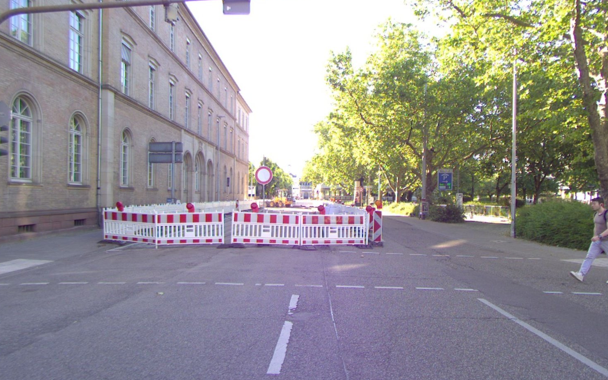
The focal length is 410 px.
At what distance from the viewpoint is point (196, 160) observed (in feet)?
110

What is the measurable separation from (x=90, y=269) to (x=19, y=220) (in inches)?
253

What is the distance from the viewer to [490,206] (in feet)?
118

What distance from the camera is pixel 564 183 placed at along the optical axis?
199 ft

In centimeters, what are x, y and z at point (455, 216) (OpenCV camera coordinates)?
(1061, 179, 2847)

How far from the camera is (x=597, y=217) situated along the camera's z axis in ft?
27.1

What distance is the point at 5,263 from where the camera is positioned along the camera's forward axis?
28.8ft

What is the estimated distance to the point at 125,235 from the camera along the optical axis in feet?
42.2

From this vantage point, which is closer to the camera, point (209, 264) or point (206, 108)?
point (209, 264)

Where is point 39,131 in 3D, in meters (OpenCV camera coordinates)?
(-8.99, -1.92, 13.74)

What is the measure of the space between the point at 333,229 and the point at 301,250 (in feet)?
23.2

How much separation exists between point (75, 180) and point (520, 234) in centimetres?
1837

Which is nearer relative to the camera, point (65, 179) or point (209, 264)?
point (209, 264)

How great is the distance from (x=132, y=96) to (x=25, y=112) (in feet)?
22.7

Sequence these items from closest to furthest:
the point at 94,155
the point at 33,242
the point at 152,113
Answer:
the point at 33,242 → the point at 94,155 → the point at 152,113

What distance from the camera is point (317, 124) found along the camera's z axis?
75.9 meters

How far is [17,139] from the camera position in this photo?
43.8 ft

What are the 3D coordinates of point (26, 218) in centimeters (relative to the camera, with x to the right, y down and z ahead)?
(-898, 90, 1302)

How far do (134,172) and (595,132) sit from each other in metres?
19.4

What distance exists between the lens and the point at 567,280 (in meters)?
7.91

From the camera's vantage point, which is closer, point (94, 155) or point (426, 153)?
point (94, 155)

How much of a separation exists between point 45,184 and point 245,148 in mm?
45145

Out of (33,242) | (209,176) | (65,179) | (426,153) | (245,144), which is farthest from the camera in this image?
(245,144)
